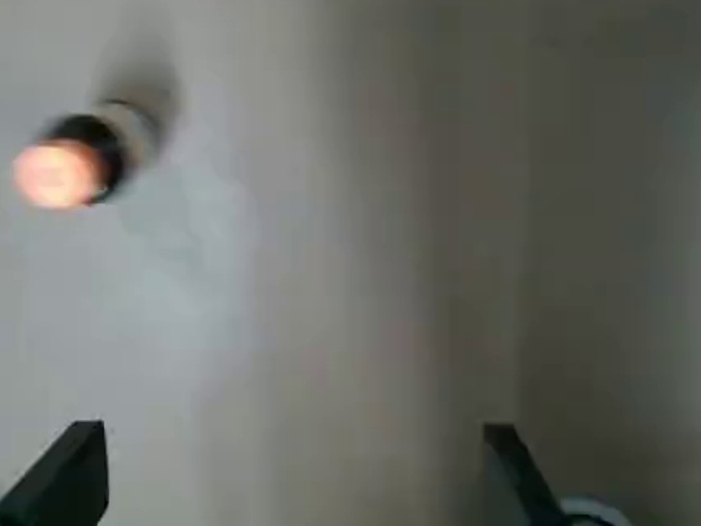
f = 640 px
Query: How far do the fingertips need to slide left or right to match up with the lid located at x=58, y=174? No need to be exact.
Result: Around 0.11 metres left.
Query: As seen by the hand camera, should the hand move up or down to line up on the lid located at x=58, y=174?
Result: The gripper should go up.
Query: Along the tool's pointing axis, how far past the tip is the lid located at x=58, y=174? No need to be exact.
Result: Around 0.13 metres to go.
